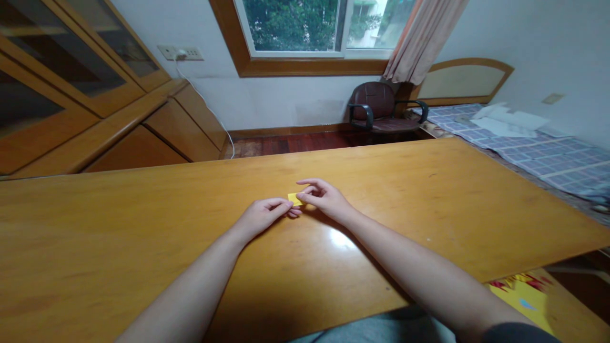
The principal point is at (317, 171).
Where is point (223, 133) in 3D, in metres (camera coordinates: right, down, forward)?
(-0.943, -0.502, 1.496)

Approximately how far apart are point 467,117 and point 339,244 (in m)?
1.962

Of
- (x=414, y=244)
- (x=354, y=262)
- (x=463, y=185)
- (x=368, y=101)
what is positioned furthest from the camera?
(x=368, y=101)

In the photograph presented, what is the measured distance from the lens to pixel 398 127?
125.9cm

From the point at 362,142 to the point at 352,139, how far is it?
0.187m

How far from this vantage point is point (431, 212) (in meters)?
0.356

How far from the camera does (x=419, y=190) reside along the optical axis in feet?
1.308

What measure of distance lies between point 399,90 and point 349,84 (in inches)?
20.17

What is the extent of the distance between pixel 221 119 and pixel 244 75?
59.7cm

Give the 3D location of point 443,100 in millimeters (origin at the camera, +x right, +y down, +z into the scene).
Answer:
(1314, -976, 1542)

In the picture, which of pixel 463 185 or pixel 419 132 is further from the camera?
pixel 419 132

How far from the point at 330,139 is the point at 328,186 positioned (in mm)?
1538

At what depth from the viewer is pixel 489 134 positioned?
1204 mm

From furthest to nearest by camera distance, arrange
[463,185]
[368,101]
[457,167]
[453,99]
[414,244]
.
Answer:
[453,99] → [368,101] → [457,167] → [463,185] → [414,244]

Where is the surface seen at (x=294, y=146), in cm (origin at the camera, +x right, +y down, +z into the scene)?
(-24.7, -35.8, 163.1)

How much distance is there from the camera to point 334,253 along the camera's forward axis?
292 mm

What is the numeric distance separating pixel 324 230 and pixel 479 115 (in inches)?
81.67

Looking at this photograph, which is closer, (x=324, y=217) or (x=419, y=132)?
(x=324, y=217)

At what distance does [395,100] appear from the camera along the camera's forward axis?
58.38 inches

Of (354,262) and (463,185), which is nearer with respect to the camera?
(354,262)

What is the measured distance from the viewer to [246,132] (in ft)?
5.591

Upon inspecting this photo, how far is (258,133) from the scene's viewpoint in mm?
1719

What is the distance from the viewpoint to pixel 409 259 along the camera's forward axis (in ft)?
0.764
